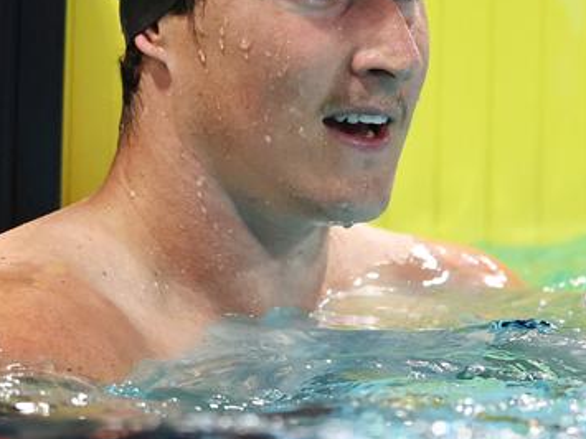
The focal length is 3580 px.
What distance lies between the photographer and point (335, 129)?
20.9 feet

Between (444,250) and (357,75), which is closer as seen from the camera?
(357,75)

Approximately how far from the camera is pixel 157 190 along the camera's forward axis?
21.6 feet

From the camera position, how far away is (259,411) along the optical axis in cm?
512

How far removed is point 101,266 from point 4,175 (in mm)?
3806

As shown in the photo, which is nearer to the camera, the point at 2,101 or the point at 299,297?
the point at 299,297

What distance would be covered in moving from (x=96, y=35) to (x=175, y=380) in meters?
4.52

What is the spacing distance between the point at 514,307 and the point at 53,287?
2.00 meters

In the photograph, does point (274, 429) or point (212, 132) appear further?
point (212, 132)

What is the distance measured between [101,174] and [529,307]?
277 cm

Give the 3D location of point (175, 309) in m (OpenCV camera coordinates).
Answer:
(-0.21, 0.16, 6.41)

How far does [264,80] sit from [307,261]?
2.51 feet

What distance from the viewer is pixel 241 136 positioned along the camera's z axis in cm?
641

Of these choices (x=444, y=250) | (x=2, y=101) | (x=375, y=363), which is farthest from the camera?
(x=2, y=101)

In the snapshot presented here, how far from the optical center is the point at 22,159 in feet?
32.8

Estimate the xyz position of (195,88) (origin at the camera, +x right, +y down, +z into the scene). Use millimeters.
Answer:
(-177, -238, 6494)

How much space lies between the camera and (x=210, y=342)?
6302mm

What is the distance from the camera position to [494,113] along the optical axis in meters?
10.1

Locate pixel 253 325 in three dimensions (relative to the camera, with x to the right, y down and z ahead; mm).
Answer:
(-73, 196, 6591)

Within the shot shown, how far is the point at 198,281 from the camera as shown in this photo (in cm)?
659

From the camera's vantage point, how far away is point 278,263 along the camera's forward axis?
6813 millimetres

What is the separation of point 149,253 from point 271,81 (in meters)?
0.44

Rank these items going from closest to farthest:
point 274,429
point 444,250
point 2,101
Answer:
point 274,429, point 444,250, point 2,101
